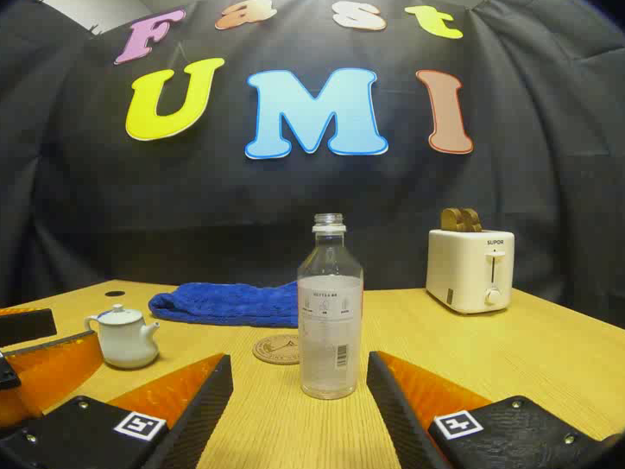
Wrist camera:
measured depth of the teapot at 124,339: 0.24 meters
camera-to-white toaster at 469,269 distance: 0.41 meters
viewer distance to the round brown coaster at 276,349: 0.34 meters
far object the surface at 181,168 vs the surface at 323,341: the surface at 181,168
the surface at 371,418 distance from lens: 0.18 meters
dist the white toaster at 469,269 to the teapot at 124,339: 0.52 meters
